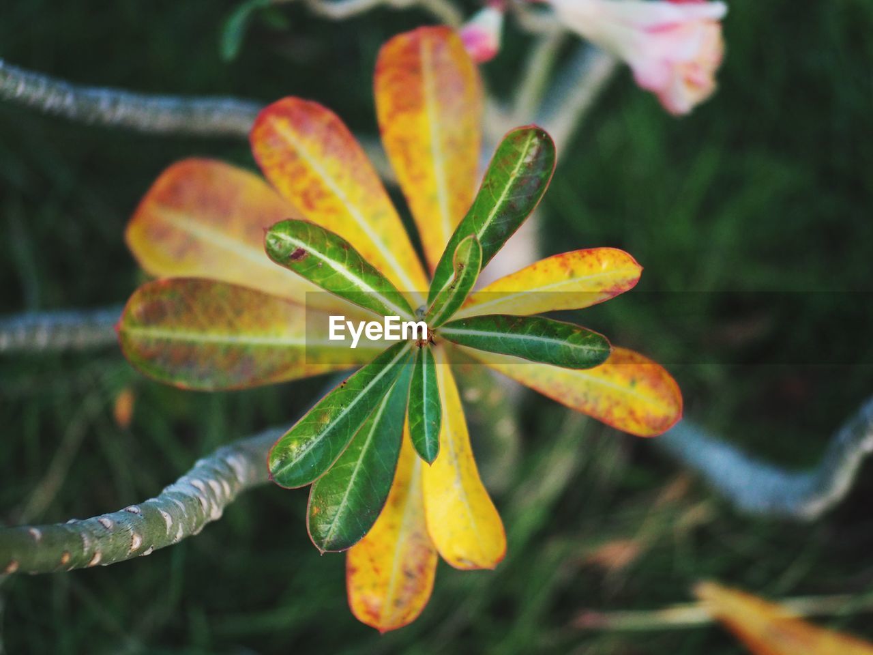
Q: does the point at (184, 233) exceed 80 cm in distance from the camera
[A] Yes [B] No
A: [B]
Q: Please report the distance between the lens and the green leaf at (359, 476).
[A] 19.4 cm [B] 57.7 cm [C] 33.5 cm
A: [C]
Q: I'd like the distance from the camera to the point at (136, 343).
[A] 35.7 cm [B] 61.3 cm
A: [A]
Q: What distance is the plant rosette at (376, 277) from the camera at?
[A] 132.0 cm [B] 33.5 cm [C] 66.5 cm
A: [B]
Q: Compute the norm of the vector from the green leaf at (359, 476) to the yellow leaf with red spots at (224, 336).
[A] 7.3 cm [B] 32.0 cm [C] 66.9 cm [D] 15.3 cm
A: [A]
Q: What's the distance from my viewpoint to the yellow leaf at (431, 128)?
[A] 39.0 cm [B] 57.0 cm
A: [A]
Q: Give me the range from the camera to the yellow leaf with red spots at (224, 336).
[A] 63.1 cm [B] 21.5 cm [C] 108.0 cm [D] 36.8 cm
A: [D]
